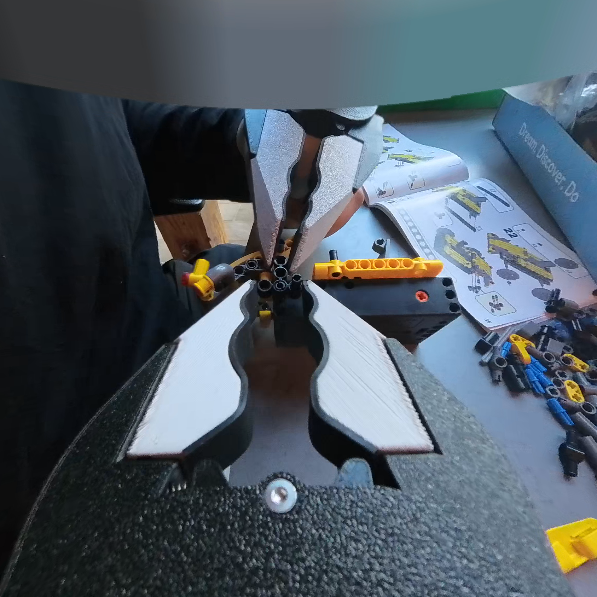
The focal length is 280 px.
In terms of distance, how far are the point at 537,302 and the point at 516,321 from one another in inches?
1.20

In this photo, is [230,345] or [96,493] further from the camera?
[230,345]

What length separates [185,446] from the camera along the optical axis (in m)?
0.060

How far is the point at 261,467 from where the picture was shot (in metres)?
0.160

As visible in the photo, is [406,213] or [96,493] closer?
[96,493]

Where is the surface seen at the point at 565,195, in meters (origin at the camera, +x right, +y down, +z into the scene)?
(0.245, -0.094, 0.284)

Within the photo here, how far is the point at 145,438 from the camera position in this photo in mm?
62

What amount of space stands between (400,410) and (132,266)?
10.40 inches

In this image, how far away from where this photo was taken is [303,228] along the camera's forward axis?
155 mm

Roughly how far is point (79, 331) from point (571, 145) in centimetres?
43.6

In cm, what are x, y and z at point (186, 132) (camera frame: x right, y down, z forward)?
(-12.1, -17.6, 30.7)

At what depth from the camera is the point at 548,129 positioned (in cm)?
31.6

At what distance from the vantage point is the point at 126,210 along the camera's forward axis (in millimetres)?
236

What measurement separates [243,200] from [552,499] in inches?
13.84

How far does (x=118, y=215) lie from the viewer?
22.8cm

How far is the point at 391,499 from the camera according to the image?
1.98 inches

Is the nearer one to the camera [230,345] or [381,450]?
[381,450]
